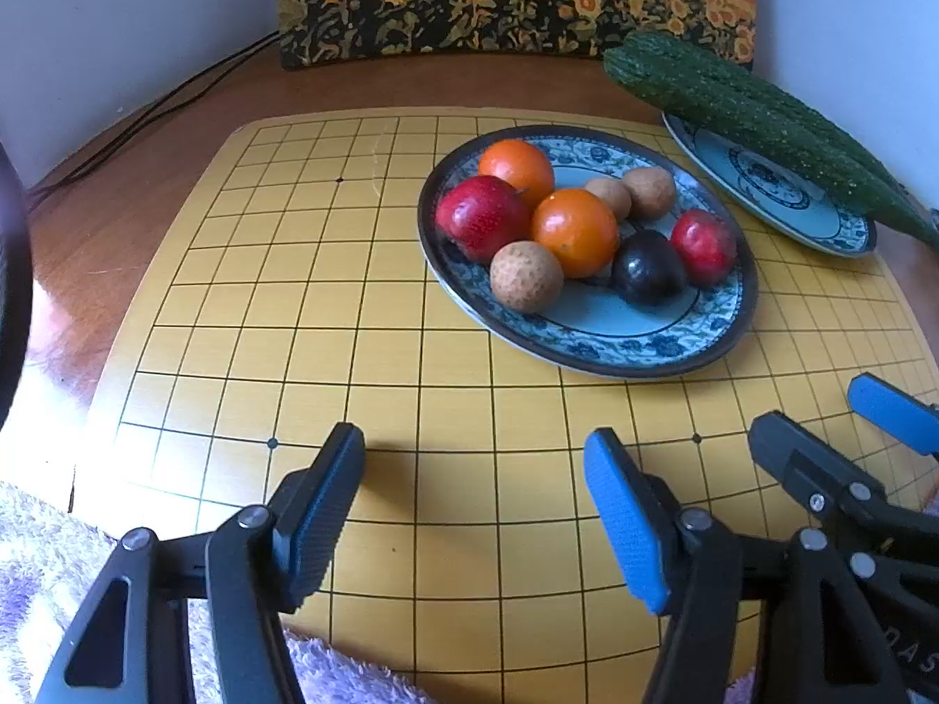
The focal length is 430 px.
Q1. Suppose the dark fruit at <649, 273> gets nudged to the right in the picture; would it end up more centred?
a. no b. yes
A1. a

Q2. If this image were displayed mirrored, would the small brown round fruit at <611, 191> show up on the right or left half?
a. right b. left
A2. b

